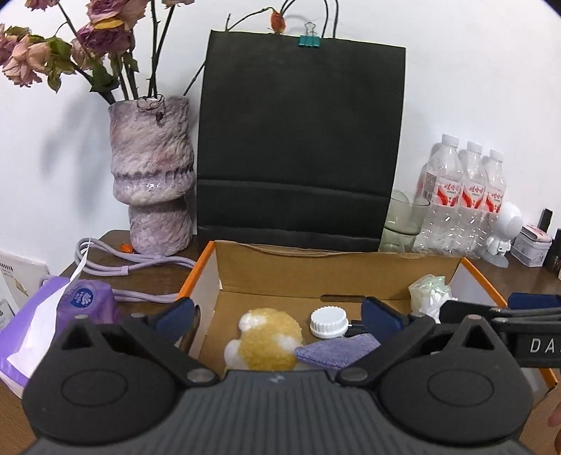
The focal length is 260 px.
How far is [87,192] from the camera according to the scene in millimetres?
457

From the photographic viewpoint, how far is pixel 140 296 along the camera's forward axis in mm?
288

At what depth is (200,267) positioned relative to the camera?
0.246 meters

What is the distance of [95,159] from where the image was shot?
0.426 m

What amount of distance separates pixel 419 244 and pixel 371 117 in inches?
10.29

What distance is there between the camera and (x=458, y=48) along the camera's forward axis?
305 millimetres

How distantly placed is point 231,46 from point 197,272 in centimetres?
26.9

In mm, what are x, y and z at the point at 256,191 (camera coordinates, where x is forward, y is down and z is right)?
(331, -56, -28)

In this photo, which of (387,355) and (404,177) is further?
(404,177)

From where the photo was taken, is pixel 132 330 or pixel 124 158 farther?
pixel 124 158

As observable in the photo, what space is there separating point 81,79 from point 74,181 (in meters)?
0.229

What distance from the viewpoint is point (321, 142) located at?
305 millimetres

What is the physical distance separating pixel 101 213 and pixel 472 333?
61.6 centimetres

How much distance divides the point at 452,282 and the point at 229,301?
11.90 inches

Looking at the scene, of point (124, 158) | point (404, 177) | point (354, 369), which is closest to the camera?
point (354, 369)

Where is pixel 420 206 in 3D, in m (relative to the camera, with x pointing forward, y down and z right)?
(0.403, -0.049, 0.245)

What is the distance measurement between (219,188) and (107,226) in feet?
1.131

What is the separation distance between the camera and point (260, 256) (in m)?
0.299

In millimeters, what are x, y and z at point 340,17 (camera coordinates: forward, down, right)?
(310, -359, 102)

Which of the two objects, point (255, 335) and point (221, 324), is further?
point (221, 324)

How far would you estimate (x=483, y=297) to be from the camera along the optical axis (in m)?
0.236

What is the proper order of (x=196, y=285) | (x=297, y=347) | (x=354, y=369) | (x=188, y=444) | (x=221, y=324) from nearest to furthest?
(x=188, y=444) < (x=354, y=369) < (x=297, y=347) < (x=196, y=285) < (x=221, y=324)

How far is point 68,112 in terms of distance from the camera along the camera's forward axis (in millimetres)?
379
